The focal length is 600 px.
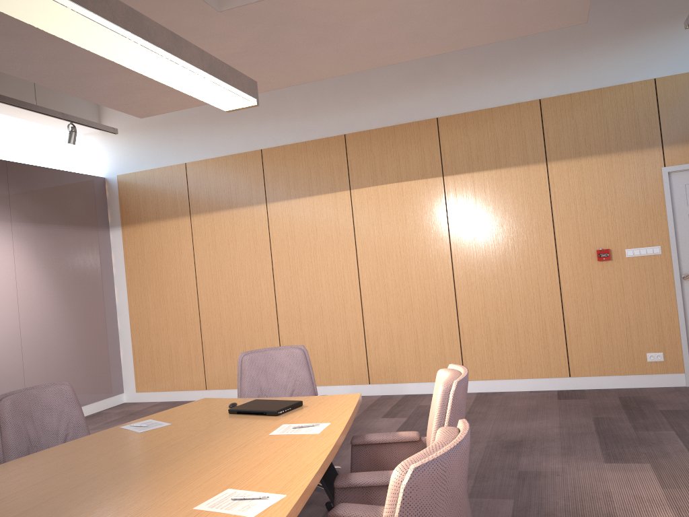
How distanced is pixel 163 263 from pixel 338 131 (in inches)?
113

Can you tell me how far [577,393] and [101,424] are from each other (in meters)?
5.16

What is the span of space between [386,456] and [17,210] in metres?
5.62

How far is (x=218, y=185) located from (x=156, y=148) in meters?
1.06

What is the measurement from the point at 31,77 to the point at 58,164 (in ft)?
11.8

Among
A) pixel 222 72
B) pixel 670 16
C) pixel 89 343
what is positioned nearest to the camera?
pixel 222 72

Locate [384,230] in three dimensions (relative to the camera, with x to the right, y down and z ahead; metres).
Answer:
(0.46, -0.32, 6.80)

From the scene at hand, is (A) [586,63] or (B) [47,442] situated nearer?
(B) [47,442]

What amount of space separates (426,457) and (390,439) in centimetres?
141

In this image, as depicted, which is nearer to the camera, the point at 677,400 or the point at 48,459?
the point at 48,459

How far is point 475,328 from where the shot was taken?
6475 millimetres

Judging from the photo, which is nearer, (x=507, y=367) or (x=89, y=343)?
(x=507, y=367)

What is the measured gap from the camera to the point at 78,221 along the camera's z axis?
753cm

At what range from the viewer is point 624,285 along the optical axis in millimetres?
5992

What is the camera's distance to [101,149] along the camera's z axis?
26.5 feet

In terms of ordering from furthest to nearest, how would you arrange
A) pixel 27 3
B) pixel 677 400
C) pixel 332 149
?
pixel 332 149 > pixel 677 400 > pixel 27 3

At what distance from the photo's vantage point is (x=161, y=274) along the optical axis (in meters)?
7.78

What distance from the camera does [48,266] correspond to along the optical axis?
7003mm

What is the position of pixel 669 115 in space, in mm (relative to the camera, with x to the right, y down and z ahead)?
(3186, -1403, 5855)

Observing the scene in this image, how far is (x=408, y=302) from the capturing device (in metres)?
6.71

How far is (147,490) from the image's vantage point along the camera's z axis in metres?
2.02

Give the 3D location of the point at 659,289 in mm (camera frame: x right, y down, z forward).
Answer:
(3112, 302, 5890)

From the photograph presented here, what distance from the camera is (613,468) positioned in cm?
385
